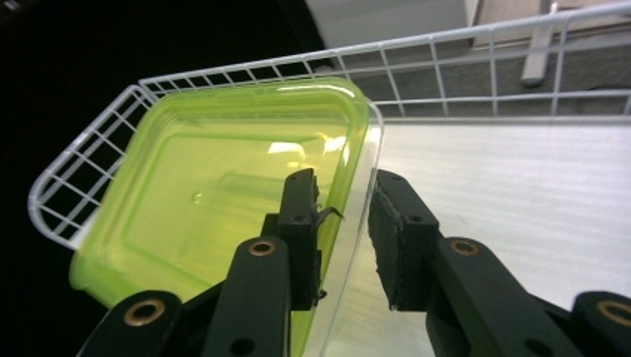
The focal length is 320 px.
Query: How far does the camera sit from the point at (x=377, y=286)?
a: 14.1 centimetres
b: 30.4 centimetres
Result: a
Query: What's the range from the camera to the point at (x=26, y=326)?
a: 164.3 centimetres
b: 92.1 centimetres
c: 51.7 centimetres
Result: b
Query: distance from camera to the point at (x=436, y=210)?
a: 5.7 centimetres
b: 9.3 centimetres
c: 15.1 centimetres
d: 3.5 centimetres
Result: c
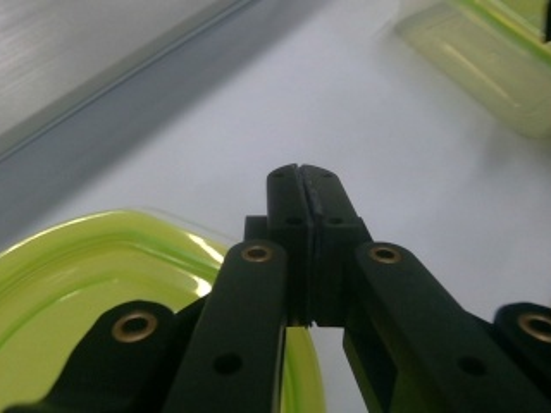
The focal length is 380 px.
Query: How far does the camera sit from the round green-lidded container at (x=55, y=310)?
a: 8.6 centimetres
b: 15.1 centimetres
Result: b
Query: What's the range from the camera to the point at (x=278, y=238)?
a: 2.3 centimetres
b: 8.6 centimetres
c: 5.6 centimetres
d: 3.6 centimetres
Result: b
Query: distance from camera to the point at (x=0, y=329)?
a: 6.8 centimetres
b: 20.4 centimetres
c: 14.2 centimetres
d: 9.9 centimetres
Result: c
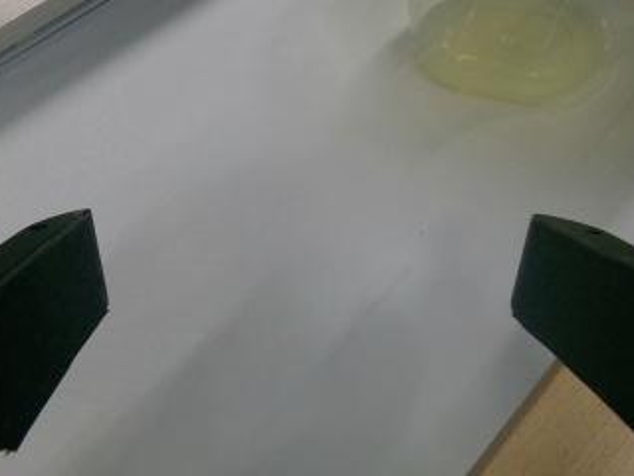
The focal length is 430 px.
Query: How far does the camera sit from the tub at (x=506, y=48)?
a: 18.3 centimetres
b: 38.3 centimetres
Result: a
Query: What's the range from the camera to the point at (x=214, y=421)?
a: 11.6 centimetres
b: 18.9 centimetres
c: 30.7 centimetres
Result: a
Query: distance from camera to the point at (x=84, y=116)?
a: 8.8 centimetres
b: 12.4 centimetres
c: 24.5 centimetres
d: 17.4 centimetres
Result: d
